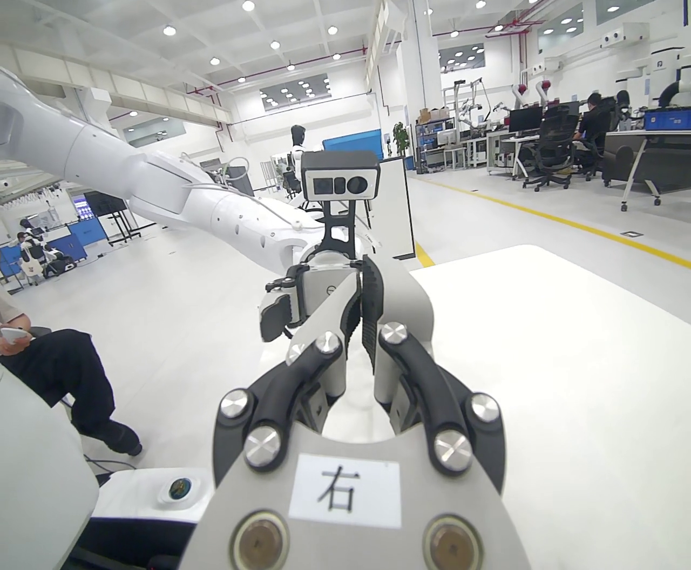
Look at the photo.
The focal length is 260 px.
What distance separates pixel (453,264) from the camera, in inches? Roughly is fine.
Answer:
Around 23 in
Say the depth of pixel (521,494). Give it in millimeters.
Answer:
Around 189 mm
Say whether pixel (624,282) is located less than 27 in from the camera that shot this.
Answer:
No
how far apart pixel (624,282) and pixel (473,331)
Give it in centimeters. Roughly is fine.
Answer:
Around 172 cm
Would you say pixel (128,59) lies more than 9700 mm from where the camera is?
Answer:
No
